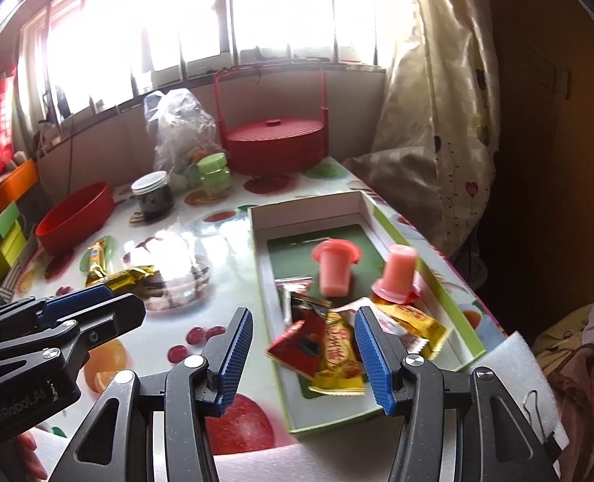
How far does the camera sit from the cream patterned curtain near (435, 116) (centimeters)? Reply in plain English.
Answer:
Measured from the camera, the cream patterned curtain near (435, 116) is 48.6 centimeters away.
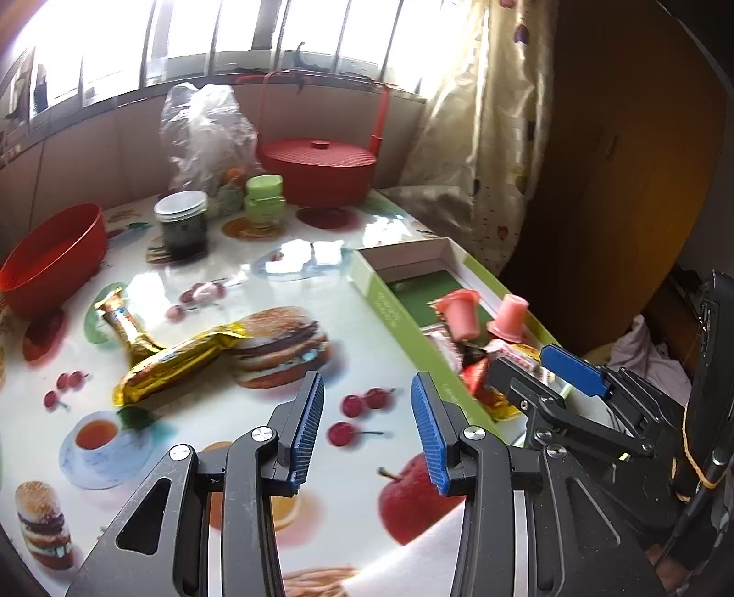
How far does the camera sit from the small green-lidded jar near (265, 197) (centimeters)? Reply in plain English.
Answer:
Measured from the camera, the small green-lidded jar near (265, 197) is 33.9 centimeters away.
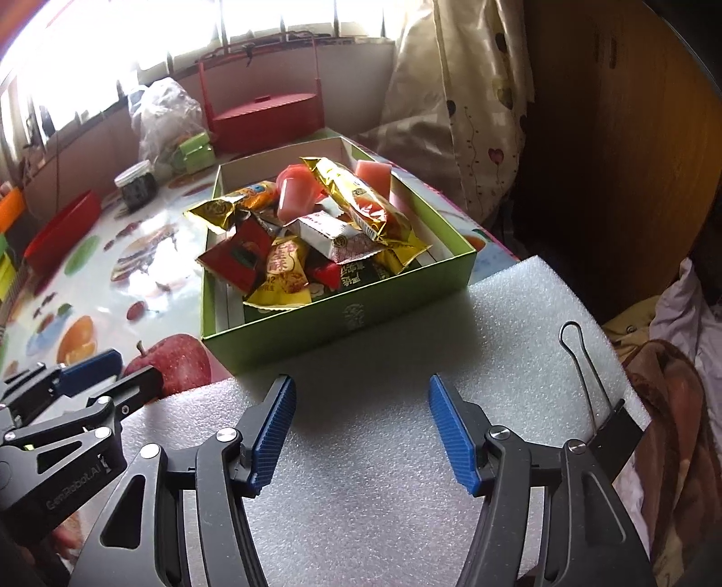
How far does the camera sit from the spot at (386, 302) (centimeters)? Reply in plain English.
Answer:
Measured from the camera, the spot at (386, 302) is 13.9 centimeters away.
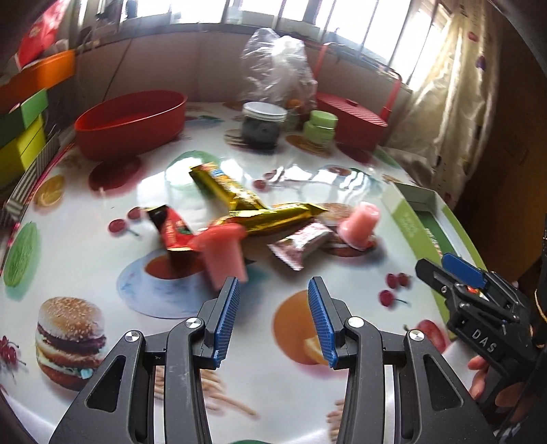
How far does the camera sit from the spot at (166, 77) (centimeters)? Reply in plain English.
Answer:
Measured from the camera, the spot at (166, 77) is 37.4 centimeters away.
